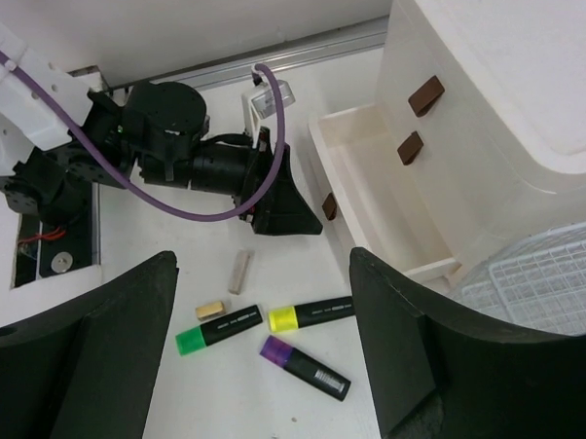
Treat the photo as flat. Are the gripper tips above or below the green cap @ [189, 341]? In the photo, the gripper tips are above the green cap @ [189, 341].
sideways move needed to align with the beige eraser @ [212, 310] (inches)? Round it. It's 3 in left.
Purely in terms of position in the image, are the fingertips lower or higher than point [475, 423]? The fingertips are higher in the image.
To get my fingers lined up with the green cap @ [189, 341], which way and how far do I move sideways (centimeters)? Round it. I'd say 10 cm left.
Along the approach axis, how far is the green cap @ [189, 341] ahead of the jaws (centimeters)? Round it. The green cap @ [189, 341] is 9 cm ahead.
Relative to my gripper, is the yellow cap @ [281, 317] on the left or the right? Should be right.
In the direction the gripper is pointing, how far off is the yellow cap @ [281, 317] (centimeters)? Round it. Looks like 11 cm.
